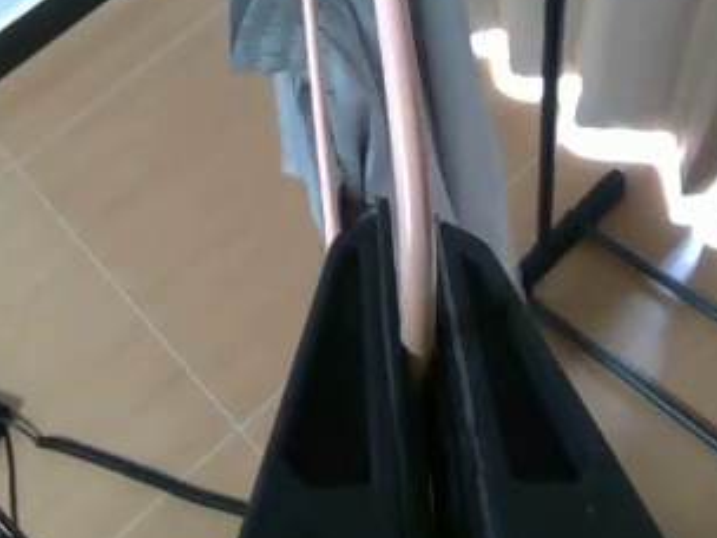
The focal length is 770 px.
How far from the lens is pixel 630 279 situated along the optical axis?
121.5 cm

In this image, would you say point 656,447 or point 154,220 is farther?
point 154,220

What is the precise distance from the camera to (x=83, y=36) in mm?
1742

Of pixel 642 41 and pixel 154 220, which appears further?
pixel 154 220

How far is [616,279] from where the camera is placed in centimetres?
122.1

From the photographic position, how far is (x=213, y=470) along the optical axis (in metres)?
1.185

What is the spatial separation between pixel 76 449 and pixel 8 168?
0.679m

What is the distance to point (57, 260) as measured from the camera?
4.774 feet

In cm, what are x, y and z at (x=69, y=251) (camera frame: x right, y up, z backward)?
(-55.5, 3.4, -145.7)

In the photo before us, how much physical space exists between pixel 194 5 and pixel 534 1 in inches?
32.65

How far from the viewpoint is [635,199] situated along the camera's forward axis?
1.284 m

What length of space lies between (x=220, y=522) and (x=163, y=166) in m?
0.712

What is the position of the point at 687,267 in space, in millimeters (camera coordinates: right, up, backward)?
(519, 2, -1202)

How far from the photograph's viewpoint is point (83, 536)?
3.877ft

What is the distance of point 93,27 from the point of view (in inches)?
68.85

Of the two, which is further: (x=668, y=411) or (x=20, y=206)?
(x=20, y=206)

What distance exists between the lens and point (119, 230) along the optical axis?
145.4 cm

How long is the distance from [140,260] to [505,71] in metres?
0.760

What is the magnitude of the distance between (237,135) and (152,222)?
238 millimetres

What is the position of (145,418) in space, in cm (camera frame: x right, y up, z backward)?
(-35.3, -24.8, -125.5)

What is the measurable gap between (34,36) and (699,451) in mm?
1637
